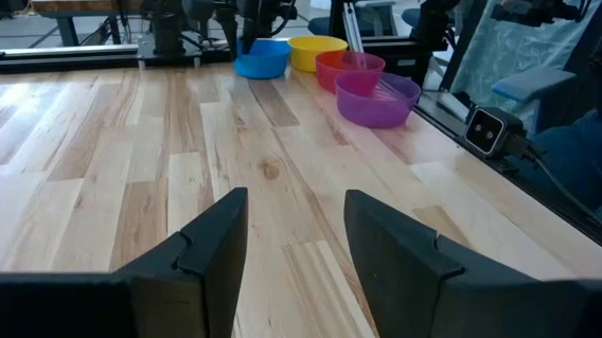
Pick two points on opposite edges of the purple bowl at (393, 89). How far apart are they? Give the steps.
Physical size ≈ 10.5 cm
Opposite edges: (337, 99), (417, 99)
Size in the image = 417 − 337 = 80 px
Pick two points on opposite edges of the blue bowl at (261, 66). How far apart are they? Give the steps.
Physical size ≈ 9.4 cm
Opposite edges: (236, 59), (287, 59)
Size in the image = 287 − 236 = 51 px
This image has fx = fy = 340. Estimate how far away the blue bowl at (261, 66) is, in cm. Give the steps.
Depth = focal length × physical size ÷ size in the image = 340 × 9.4 ÷ 51 = 62.7 cm
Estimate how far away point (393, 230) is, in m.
0.076
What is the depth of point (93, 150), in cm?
41.8
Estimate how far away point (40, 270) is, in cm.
26.5
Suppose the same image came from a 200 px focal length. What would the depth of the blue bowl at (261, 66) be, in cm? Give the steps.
Depth = focal length × physical size ÷ size in the image = 200 × 9.4 ÷ 51 = 36.9 cm
